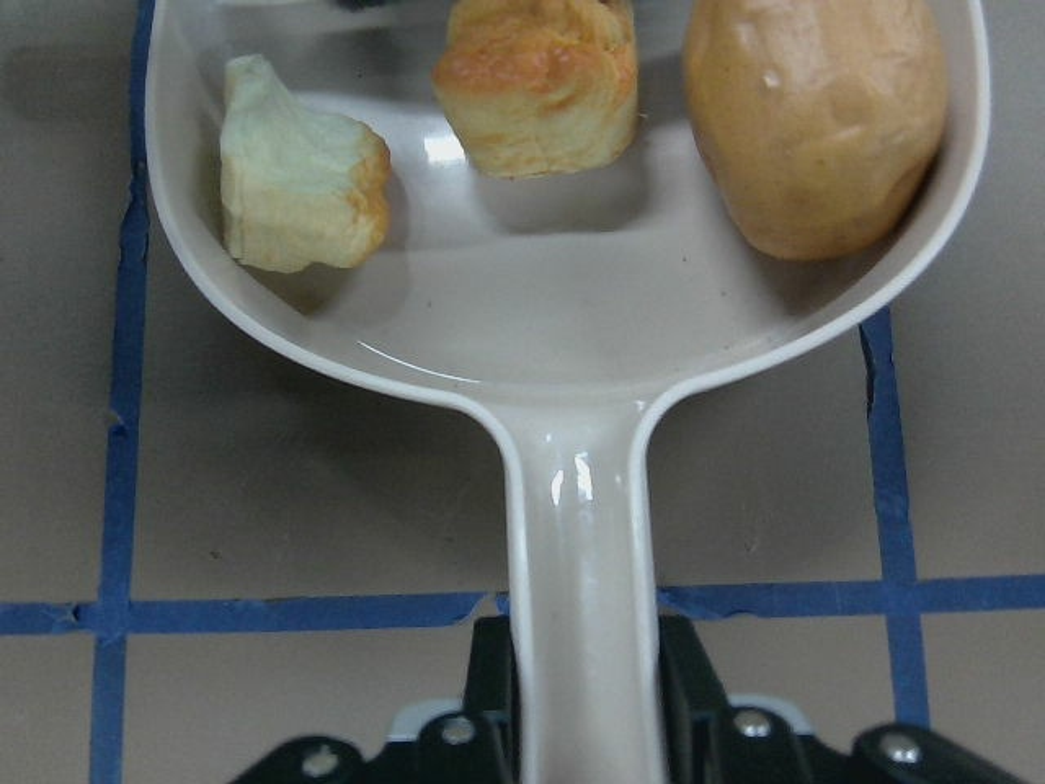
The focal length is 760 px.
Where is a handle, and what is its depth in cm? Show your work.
Pixel: (582, 583)
Edges: (512, 599), (654, 591)
Size in the image = √((654 - 512)² + (599 - 591)²) = 142 px
Physical size ≈ 2.8 cm
Distance = focal length · physical size / size in the image = 760 · 2.8 / 142 = 15.0 cm
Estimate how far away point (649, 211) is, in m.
0.234
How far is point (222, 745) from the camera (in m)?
0.225
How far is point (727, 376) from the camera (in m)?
0.168
